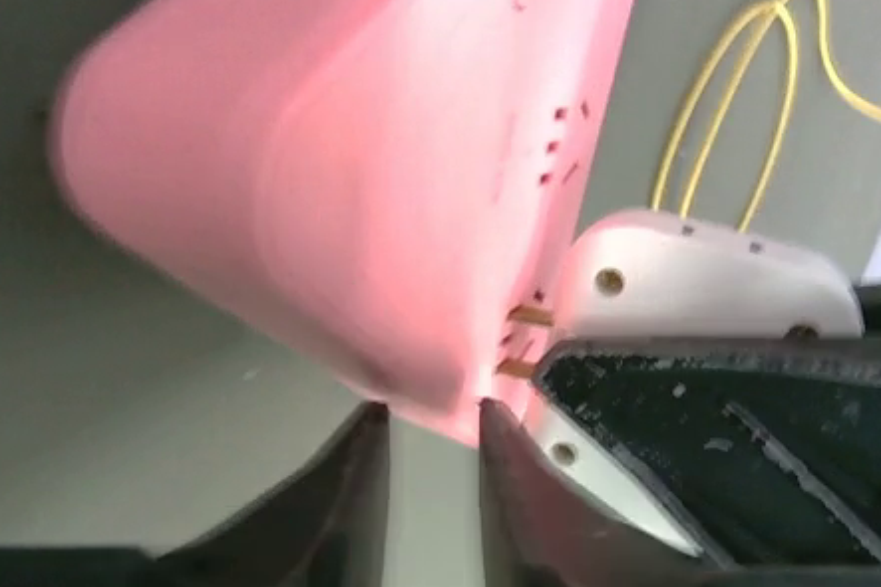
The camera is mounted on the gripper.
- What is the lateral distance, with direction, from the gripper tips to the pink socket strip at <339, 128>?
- 10 mm to the left
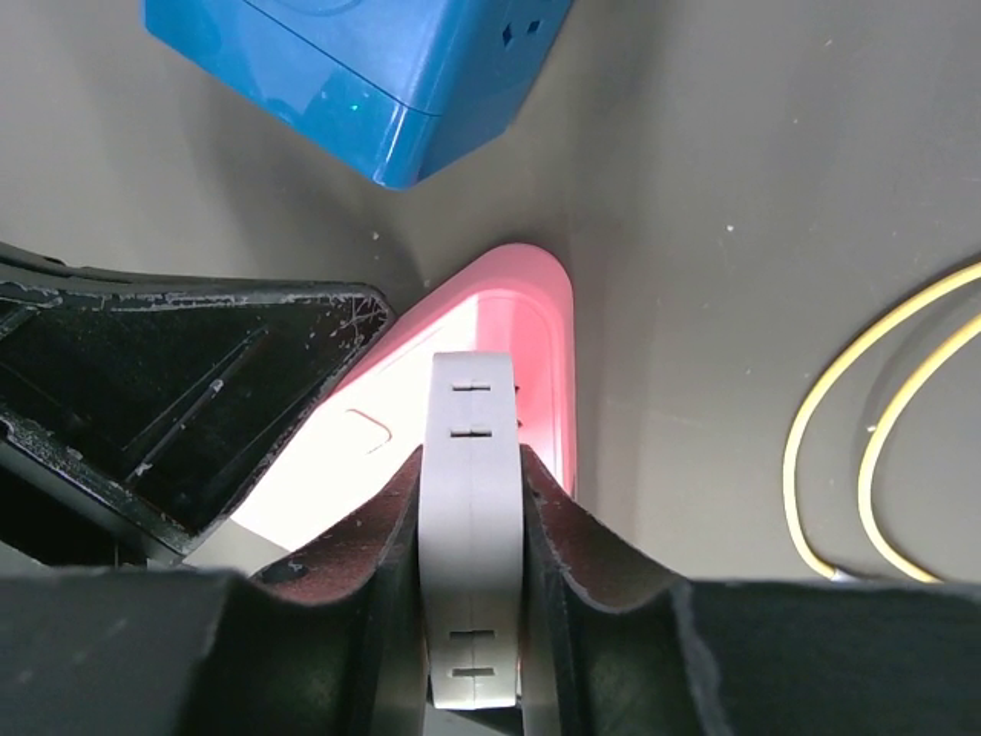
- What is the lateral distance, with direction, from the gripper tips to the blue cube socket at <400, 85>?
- 10 mm to the left
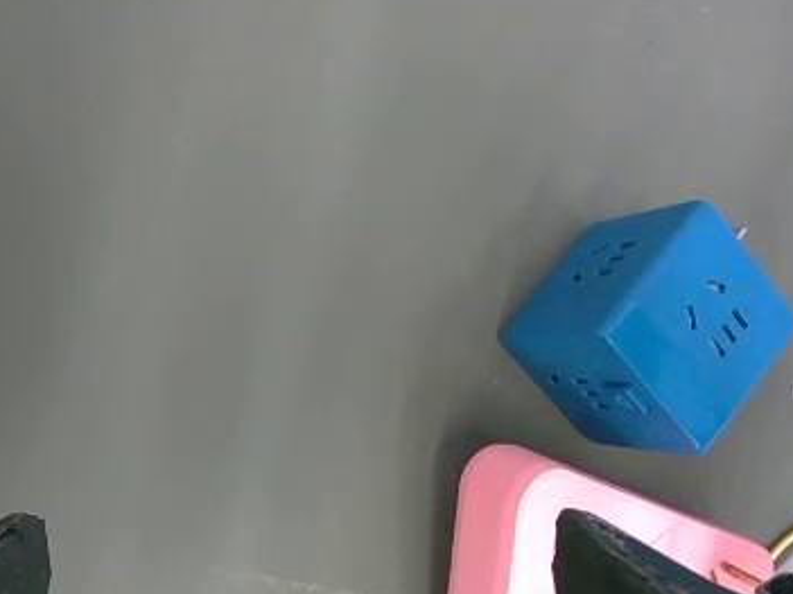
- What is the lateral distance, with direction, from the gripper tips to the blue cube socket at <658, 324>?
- 110 mm to the right
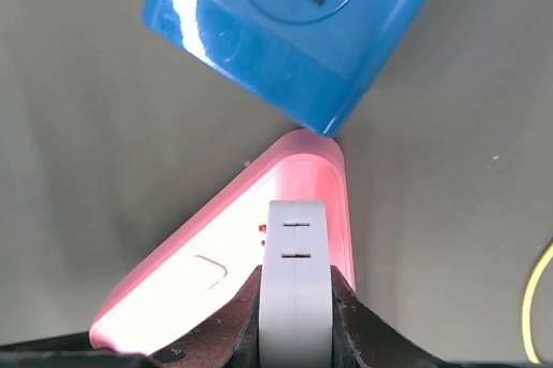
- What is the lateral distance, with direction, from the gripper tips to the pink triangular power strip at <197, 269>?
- 39 mm to the left
